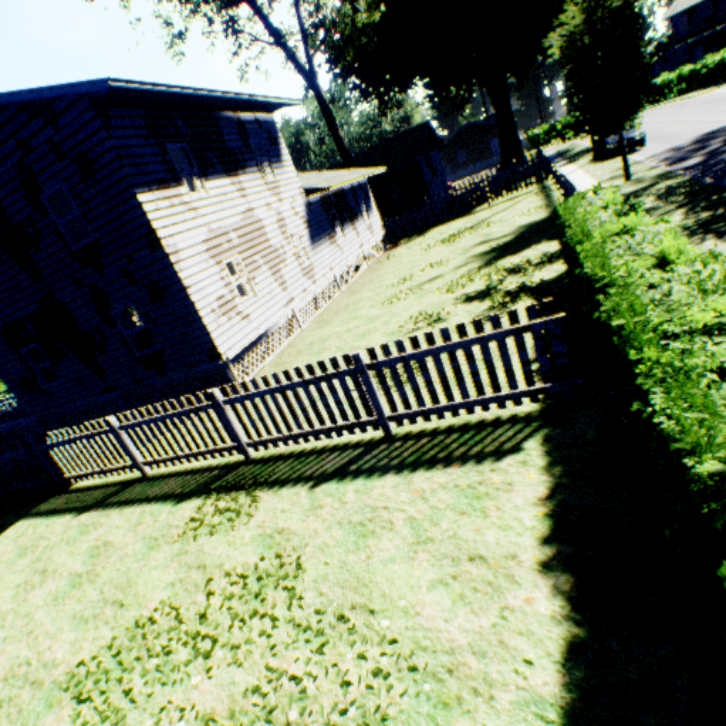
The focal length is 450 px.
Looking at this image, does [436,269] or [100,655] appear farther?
[436,269]

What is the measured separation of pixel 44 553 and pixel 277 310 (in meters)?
10.5

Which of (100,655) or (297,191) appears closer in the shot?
(100,655)

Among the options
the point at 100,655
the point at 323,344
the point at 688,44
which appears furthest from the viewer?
the point at 688,44

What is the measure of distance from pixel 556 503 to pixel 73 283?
14577 mm

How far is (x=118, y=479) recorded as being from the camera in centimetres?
1079

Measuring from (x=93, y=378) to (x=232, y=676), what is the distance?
543 inches

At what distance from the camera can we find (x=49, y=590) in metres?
7.25

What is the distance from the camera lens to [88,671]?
5.15 metres

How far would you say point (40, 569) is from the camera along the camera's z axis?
804 centimetres

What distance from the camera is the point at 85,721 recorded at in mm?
4485

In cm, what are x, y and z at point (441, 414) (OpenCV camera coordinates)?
(127, 87, 756)

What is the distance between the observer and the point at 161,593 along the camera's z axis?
241 inches

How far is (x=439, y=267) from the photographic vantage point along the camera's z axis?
19.0 metres

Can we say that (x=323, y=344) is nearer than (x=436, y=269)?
Yes

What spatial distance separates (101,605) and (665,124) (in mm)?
41324

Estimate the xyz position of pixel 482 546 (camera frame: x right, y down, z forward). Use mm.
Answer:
(1299, 2021, 4931)

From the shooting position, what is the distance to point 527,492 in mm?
5463

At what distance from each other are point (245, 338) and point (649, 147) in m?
25.5

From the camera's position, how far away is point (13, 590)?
7.67m

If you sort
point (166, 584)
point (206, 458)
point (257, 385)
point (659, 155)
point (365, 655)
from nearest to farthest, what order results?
1. point (365, 655)
2. point (166, 584)
3. point (257, 385)
4. point (206, 458)
5. point (659, 155)

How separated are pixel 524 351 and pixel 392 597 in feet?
12.8

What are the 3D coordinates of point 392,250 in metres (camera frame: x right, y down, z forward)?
(1.77, -6.88, 29.03)
